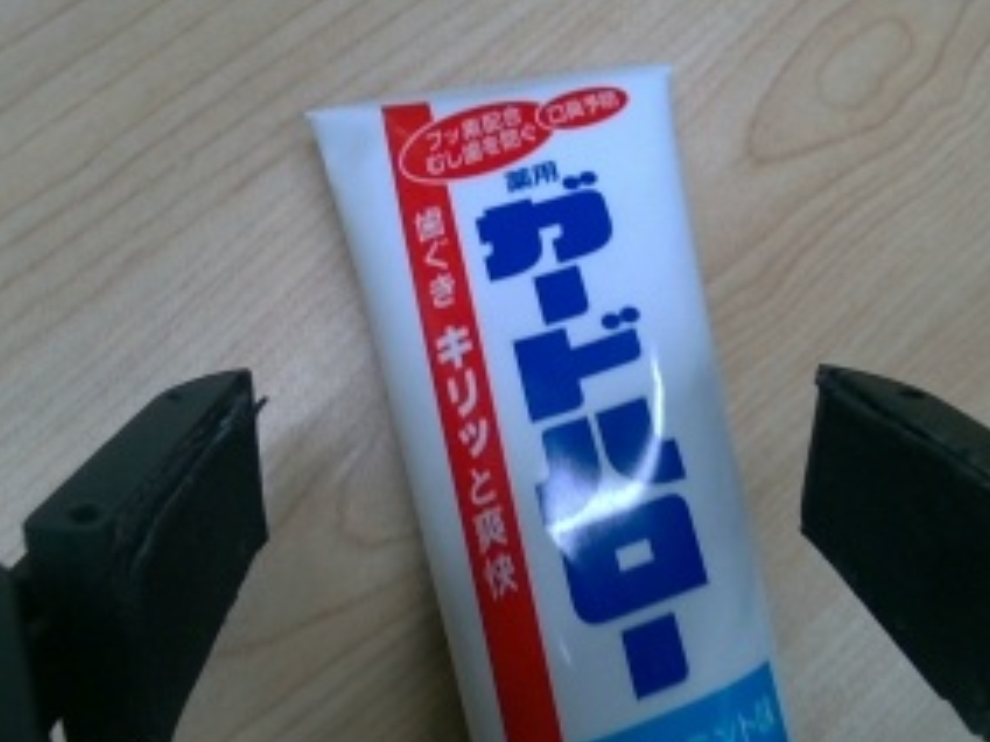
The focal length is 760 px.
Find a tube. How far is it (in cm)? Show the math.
Pixel: (508, 183)
Edges: (410, 475), (726, 416)
Size in the image = sqrt((726 - 410)^2 + (475 - 416)^2) = 321 px
True size ≈ 4.4 cm
Distance = focal length * true size / size in the image = 760 * 4.4 / 321 = 10.4 cm
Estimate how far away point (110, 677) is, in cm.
6.5
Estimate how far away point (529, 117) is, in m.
0.118
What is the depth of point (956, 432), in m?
0.076
